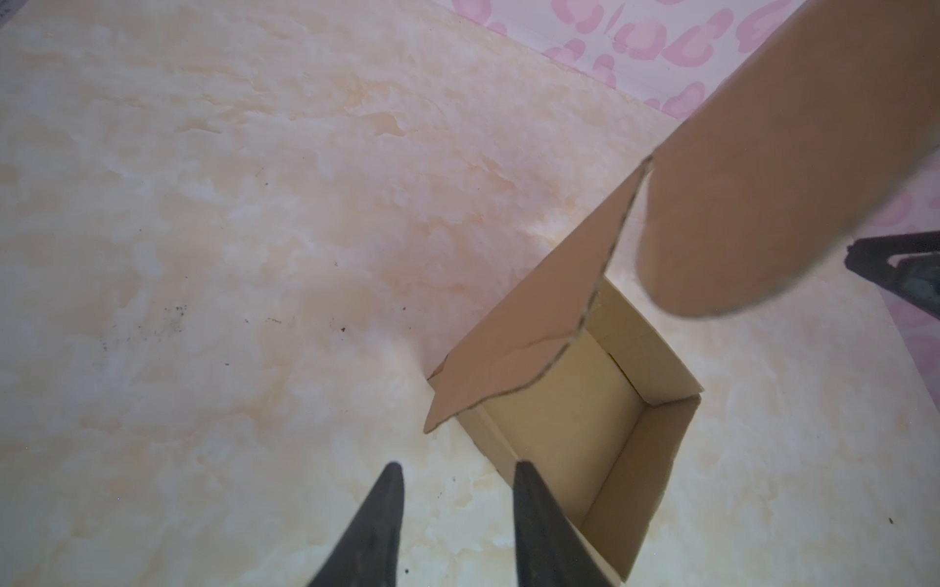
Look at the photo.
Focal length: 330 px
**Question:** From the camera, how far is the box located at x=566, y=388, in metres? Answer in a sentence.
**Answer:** The estimated depth of the box located at x=566, y=388 from the camera is 0.280 m.

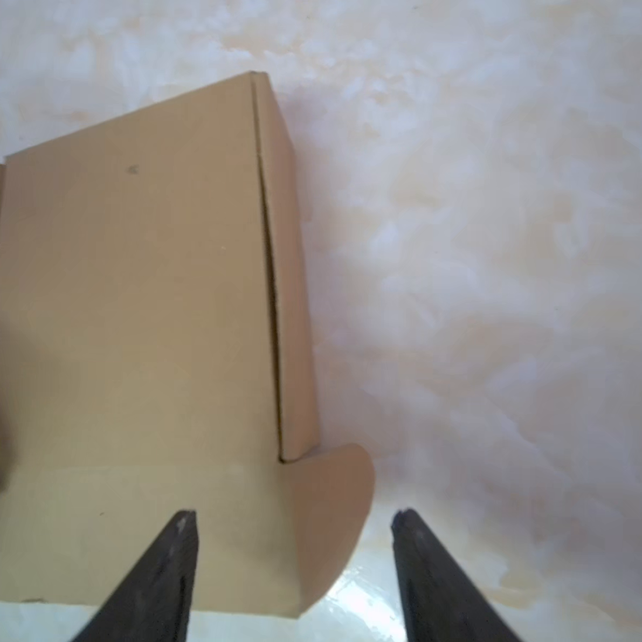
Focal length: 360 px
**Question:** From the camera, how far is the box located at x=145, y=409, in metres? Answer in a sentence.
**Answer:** The estimated depth of the box from the camera is 0.145 m.

